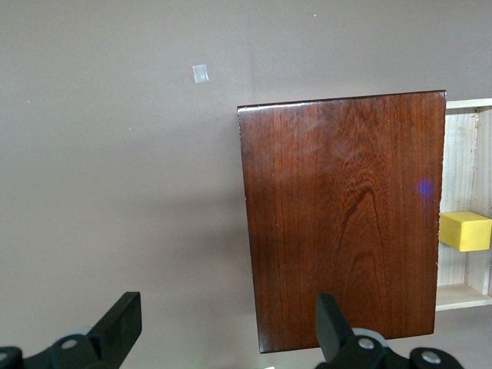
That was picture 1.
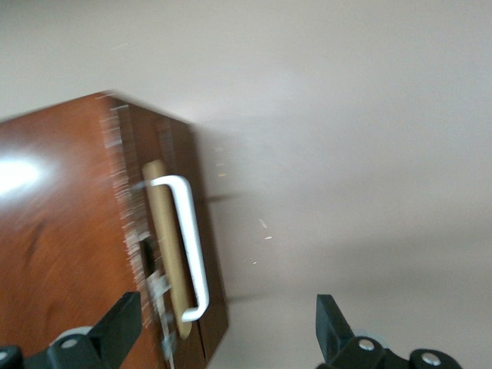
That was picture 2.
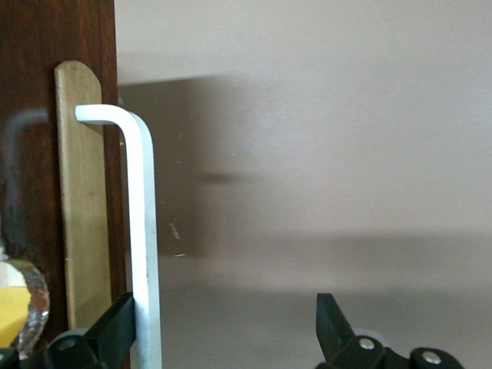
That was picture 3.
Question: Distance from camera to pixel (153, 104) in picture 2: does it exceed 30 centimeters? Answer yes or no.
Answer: Yes

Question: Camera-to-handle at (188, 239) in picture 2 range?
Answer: The handle at (188, 239) in picture 2 sits about 32.9 centimeters away.

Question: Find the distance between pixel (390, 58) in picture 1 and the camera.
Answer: Maybe 54.7 centimeters.

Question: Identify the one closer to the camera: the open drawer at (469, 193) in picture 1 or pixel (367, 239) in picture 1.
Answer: Going with pixel (367, 239) in picture 1.

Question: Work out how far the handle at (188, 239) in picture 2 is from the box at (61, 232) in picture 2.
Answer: Estimated: 13.0 centimeters.

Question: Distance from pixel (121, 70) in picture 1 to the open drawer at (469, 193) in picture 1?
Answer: Looks like 63.1 centimeters.

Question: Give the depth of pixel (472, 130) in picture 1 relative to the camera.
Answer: It's roughly 46.2 centimeters from the lens.

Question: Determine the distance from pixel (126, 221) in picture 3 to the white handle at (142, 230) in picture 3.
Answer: Just about 5.8 centimeters.

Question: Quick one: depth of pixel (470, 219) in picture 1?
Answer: Pixel (470, 219) in picture 1 sits about 45.1 centimeters away.

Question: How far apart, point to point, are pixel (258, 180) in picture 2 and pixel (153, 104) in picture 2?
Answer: I get 22.2 centimeters.

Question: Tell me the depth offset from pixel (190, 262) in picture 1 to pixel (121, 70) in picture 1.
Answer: -8.0 centimeters, approximately.

